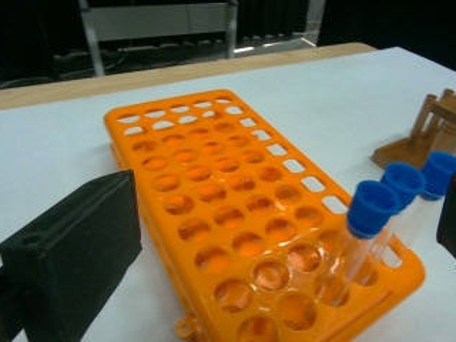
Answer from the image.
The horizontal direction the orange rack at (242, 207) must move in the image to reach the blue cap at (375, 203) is right.
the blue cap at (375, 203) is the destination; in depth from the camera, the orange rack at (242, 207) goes closer
